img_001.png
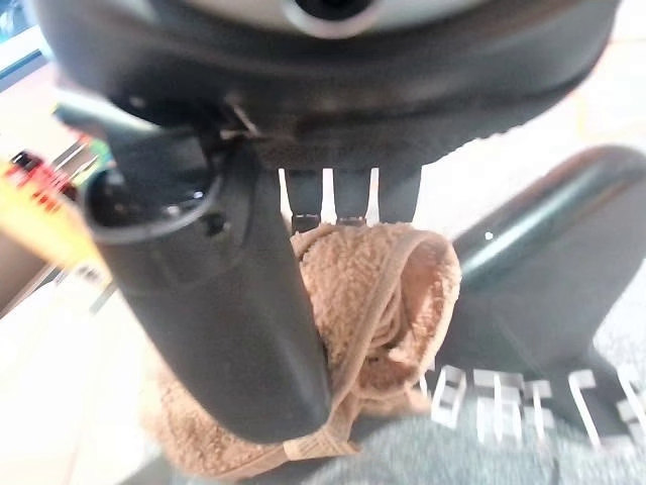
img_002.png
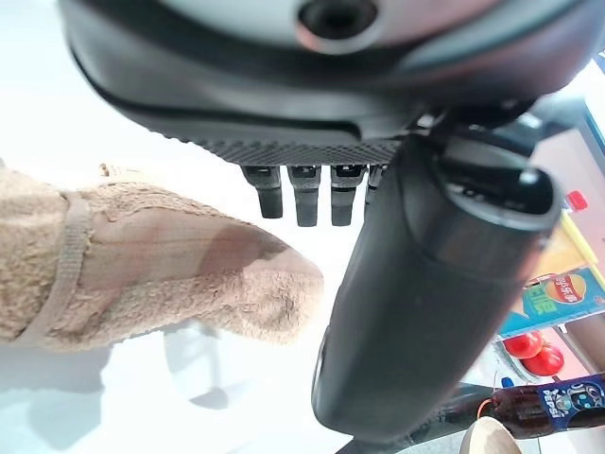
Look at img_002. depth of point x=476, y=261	4.9 centimeters
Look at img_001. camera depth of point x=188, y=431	12.0 centimeters
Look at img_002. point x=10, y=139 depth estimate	15.3 centimeters
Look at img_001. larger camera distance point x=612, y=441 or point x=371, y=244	Point x=612, y=441
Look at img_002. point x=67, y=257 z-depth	8.4 centimeters
